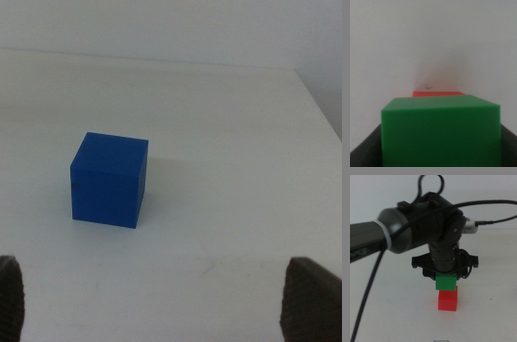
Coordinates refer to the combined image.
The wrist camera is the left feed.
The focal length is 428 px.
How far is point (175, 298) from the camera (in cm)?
27.2
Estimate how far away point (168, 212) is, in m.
0.342
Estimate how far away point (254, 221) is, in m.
0.338
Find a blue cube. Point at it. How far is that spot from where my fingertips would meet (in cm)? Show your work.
Where the fingertips would meet: pixel (153, 289), depth ≈ 11.9 cm
Blue cube: pixel (107, 179), depth ≈ 30.0 cm
Forward = object depth - fingertip depth = 30.0 - 11.9 = 18.1 cm
Right of the fingertips ≈ -2.1 cm
Down from the fingertips ≈ -2.8 cm
Distance = √(forward² + right² + down²) = √(18.1² + (-2.1)² + (-2.8)²) = 18.4 cm
